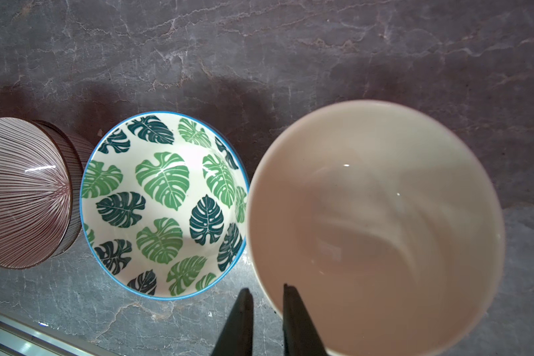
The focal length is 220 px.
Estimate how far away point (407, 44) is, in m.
0.17
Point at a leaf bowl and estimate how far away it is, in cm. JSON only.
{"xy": [166, 183], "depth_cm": 20.0}
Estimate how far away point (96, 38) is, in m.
0.24
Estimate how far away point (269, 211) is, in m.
0.13
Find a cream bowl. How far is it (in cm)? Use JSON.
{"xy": [375, 226], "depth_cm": 16.0}
